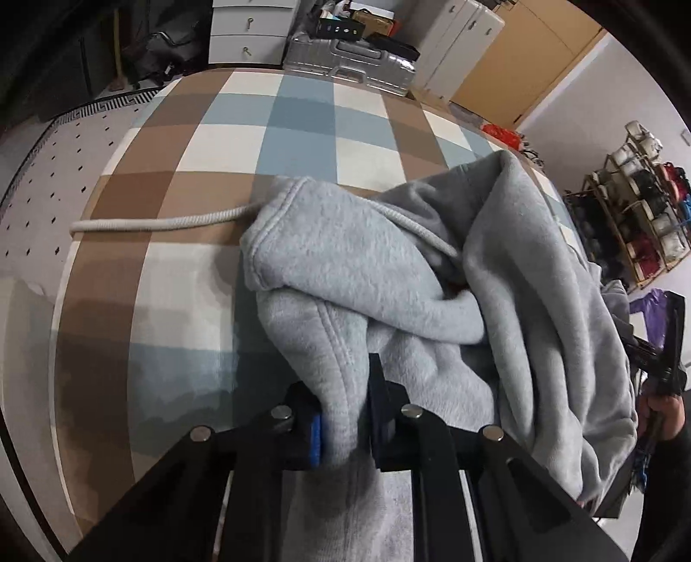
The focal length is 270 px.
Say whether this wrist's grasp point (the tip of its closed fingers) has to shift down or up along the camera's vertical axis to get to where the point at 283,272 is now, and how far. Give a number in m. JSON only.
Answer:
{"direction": "up", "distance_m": 0.044}

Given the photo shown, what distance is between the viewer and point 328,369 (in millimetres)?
90

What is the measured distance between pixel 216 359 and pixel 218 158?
0.12m

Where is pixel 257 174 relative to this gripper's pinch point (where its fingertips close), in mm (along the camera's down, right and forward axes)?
(-109, -53, 13)

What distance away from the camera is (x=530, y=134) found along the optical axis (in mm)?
1329

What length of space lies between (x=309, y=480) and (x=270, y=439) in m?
0.04

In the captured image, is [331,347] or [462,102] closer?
[331,347]

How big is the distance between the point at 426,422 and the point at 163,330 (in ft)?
0.38

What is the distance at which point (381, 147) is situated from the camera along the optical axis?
188mm

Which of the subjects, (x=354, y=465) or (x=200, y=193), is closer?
(x=354, y=465)

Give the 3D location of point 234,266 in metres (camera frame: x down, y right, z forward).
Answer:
(-0.015, -0.055, 0.126)

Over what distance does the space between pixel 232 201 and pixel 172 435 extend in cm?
12.5

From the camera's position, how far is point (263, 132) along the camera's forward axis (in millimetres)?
157

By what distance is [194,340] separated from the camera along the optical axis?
0.352ft

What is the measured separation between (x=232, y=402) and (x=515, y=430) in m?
0.16

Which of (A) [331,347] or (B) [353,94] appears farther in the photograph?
(B) [353,94]

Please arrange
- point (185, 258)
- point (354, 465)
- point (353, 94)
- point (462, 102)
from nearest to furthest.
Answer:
point (354, 465), point (185, 258), point (353, 94), point (462, 102)

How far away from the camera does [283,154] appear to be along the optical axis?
155 mm

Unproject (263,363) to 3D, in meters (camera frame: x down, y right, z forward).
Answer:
(0.031, -0.037, 0.116)

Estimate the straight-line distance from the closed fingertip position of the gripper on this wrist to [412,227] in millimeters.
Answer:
84

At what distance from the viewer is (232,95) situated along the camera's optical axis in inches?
6.48

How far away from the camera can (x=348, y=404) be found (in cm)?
8.6

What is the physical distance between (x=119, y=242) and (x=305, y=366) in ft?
0.41

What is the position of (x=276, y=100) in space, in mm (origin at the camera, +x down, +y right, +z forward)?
(-168, -58, 176)

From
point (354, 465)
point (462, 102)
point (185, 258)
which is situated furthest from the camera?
point (462, 102)

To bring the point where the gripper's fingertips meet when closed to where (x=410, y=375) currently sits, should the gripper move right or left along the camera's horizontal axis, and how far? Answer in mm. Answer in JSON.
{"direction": "right", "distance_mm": 31}

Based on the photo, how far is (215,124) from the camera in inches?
5.83
